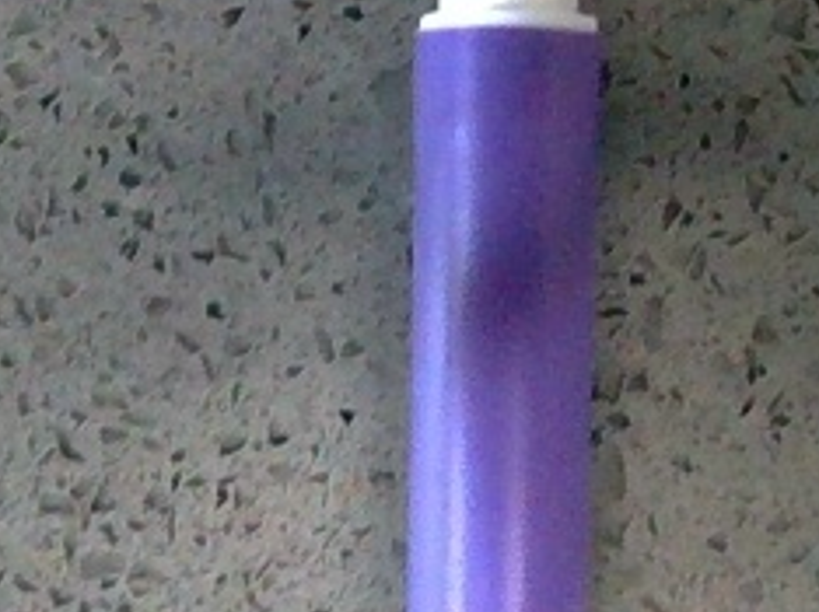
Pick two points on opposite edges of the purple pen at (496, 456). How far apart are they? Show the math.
True size ≈ 1.5 cm
Edges: (411, 455), (589, 459)
Size in pixels = √((589 − 411)² + (459 − 455)²) = 178 px
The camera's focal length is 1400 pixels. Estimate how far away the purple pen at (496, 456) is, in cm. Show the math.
Depth = focal length × true size / size in pixels = 1400 × 1.5 / 178 = 11.8 cm
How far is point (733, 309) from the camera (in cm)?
12.5
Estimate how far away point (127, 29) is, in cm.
12.9
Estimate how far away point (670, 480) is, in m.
0.13
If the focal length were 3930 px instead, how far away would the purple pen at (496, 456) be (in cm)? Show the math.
Depth = focal length × true size / size in pixels = 3930 × 1.5 / 178 = 33.1 cm
